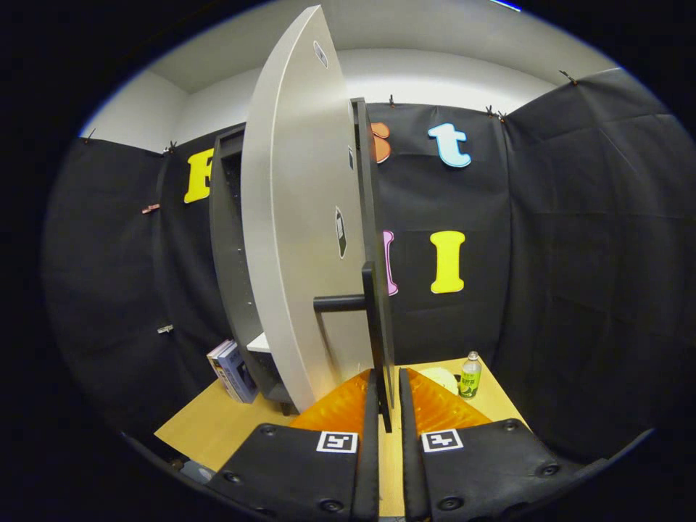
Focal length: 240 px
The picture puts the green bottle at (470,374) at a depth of 599mm.
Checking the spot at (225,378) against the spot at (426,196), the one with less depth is the spot at (225,378).
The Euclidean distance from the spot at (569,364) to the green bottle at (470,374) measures 525mm.
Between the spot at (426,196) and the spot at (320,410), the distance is 1025mm.
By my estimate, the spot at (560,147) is 552mm from the camera.
